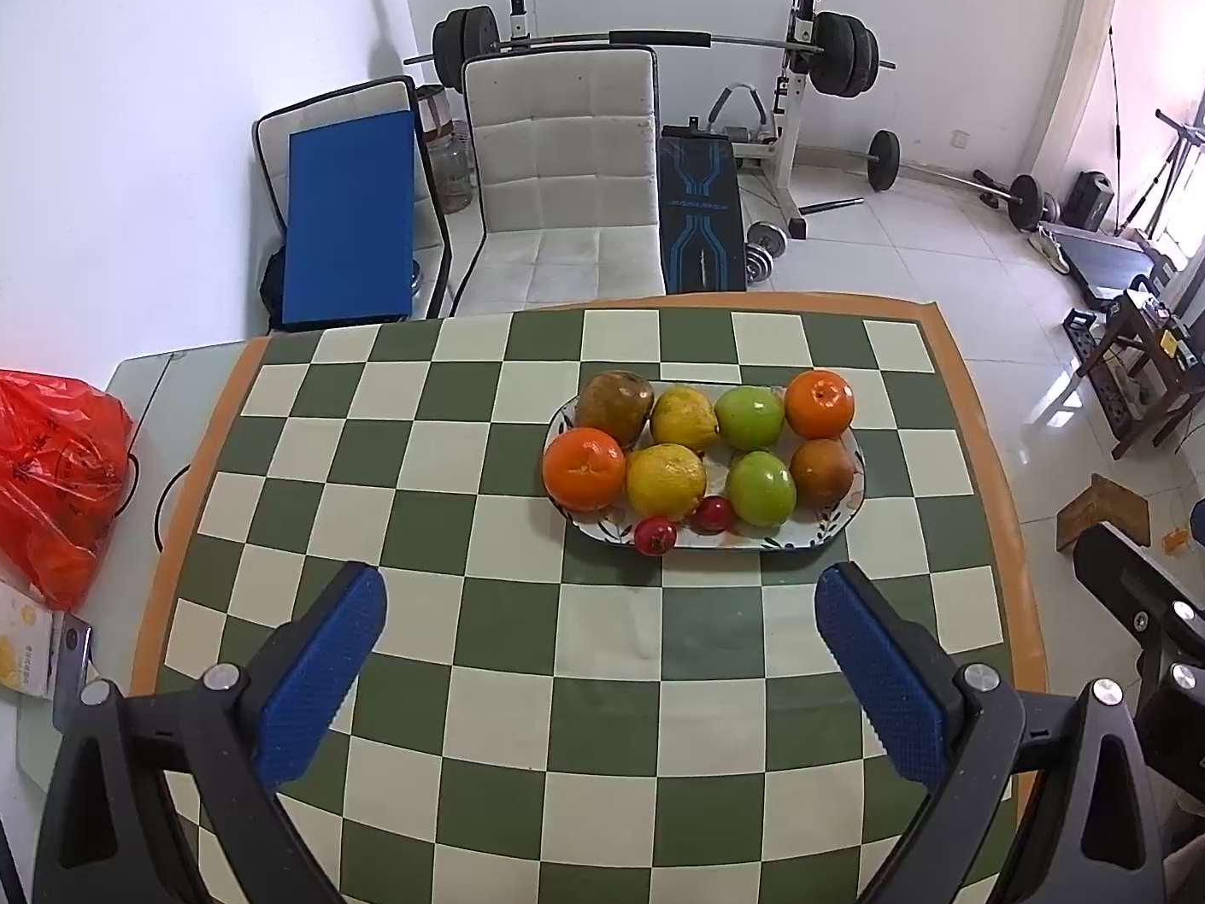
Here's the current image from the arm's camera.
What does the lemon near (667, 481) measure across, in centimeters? 6.1 centimeters.
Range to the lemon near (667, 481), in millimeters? 384 millimeters.
